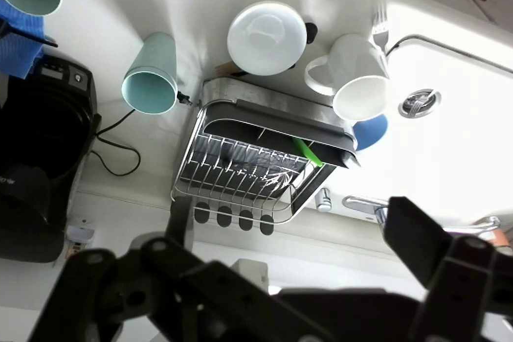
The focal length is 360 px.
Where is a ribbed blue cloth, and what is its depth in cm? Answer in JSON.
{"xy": [10, 54], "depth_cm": 66.1}
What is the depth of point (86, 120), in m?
0.75
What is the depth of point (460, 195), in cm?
99.9
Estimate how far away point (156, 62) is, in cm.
56.9
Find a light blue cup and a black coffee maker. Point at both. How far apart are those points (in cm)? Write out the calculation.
Light blue cup: at (149, 84), depth ≈ 62.1 cm
Black coffee maker: at (1, 218), depth ≈ 59.1 cm
Gap in the image plane ≈ 32.9 cm
Depth gap = 62.1 − 59.1 = 3.0 cm
Total distance = √(gap in the image plane² + depth gap²) = √(32.9² + 3.0²) = 33.0 cm
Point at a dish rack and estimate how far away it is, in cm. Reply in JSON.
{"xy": [247, 174], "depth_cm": 88.3}
